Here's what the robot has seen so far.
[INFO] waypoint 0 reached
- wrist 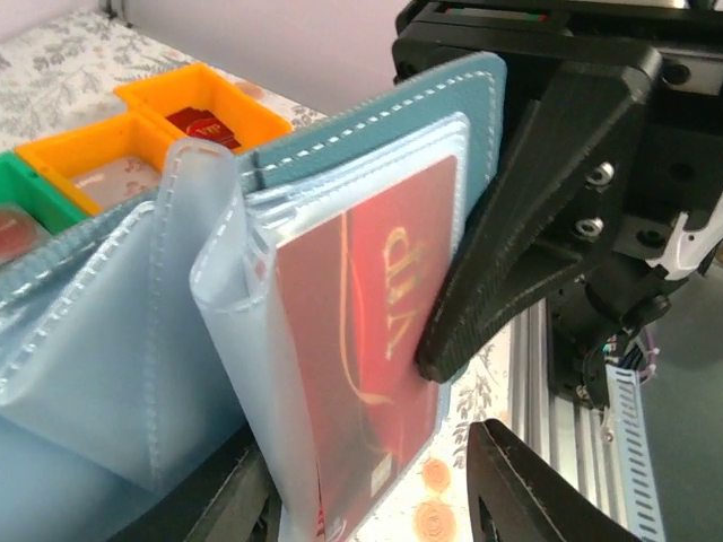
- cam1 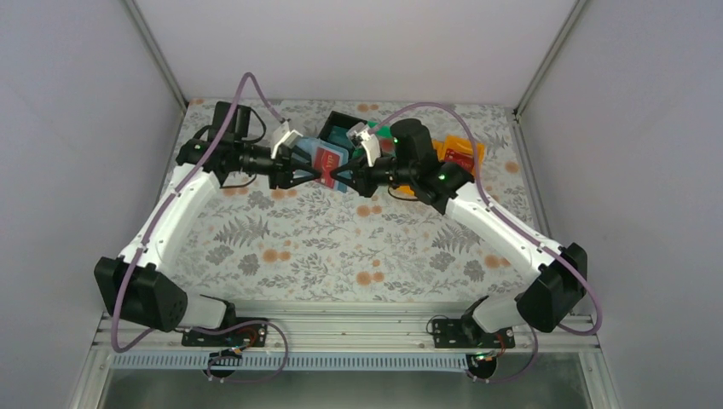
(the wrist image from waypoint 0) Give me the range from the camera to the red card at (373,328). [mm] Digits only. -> 96
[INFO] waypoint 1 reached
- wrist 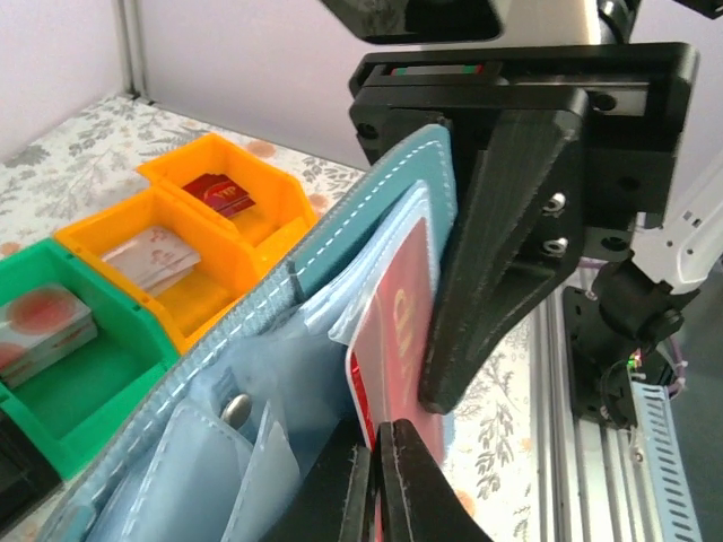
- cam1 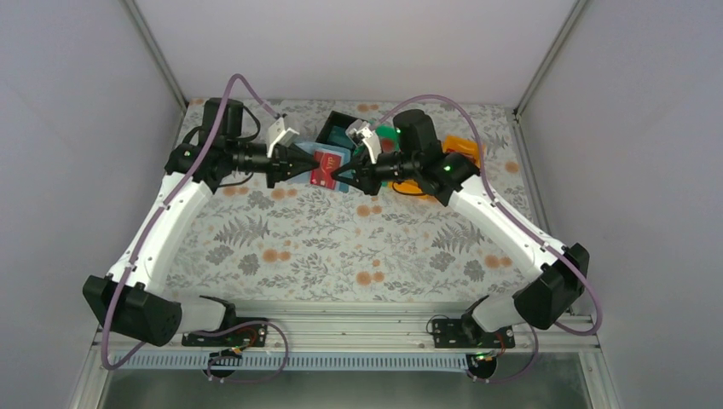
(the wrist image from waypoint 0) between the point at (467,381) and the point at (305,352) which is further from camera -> point at (467,381)
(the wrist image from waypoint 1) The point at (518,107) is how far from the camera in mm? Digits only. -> 127
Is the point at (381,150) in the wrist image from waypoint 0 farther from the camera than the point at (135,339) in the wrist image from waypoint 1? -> No
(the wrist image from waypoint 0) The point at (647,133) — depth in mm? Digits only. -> 126
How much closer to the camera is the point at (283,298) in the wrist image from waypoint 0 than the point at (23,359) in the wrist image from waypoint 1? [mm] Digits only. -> 342
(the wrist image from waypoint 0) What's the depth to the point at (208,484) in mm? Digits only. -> 65
